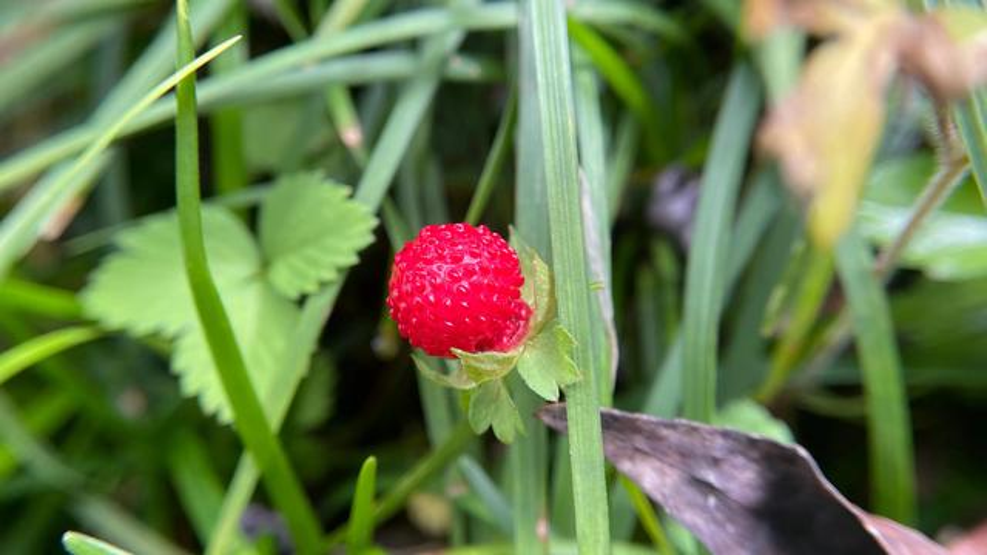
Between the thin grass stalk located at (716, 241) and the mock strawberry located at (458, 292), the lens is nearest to the mock strawberry.
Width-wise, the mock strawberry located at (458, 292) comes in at 1.1 cm.
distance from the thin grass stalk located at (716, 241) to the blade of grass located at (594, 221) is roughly 1.9 cm
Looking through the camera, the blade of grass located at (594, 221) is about 14.2 cm away.
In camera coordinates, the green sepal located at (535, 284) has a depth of 12.7 cm.
